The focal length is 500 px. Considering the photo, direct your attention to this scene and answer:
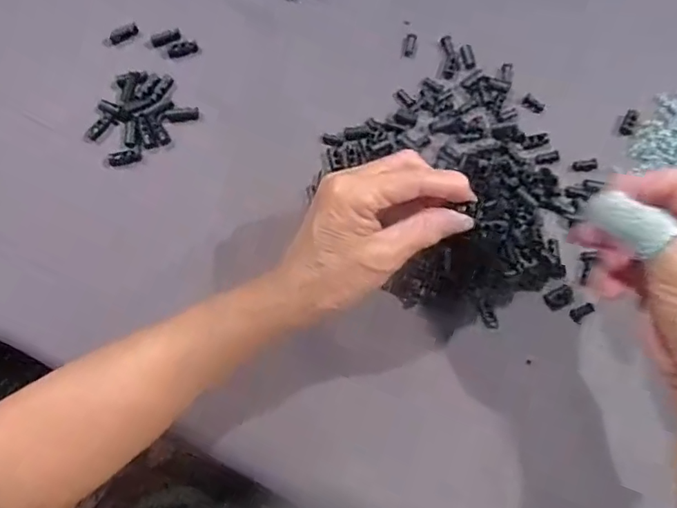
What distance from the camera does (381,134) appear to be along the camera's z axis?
0.387 m

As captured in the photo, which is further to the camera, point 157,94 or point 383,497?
point 157,94

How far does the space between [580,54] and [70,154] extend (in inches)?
17.02

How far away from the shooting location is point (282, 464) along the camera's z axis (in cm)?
33.9

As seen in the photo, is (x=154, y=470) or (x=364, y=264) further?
(x=154, y=470)

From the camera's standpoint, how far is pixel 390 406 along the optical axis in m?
0.346

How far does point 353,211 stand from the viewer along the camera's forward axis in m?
0.279

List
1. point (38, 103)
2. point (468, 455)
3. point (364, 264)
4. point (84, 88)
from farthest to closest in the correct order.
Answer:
point (84, 88)
point (38, 103)
point (468, 455)
point (364, 264)

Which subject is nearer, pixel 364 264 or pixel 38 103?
pixel 364 264

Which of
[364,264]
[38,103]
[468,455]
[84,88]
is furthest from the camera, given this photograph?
[84,88]

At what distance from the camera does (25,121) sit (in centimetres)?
36.1

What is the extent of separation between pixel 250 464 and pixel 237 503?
0.270 ft

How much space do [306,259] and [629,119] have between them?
290 mm

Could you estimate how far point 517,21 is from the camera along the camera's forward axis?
42.5cm

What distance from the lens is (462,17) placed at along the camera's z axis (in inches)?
16.68

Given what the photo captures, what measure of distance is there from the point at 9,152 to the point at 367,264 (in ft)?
0.930

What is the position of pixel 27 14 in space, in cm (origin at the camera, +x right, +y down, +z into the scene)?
(-22.3, -17.2, 33.9)

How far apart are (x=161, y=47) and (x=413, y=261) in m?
0.269

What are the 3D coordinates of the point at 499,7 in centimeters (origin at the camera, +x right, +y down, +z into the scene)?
(13.1, -20.3, 42.6)

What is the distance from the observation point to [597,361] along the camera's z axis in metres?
0.362

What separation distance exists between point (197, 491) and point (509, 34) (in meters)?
0.446

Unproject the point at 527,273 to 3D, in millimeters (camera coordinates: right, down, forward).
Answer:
(132, 14, 370)

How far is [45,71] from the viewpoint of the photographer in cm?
36.7
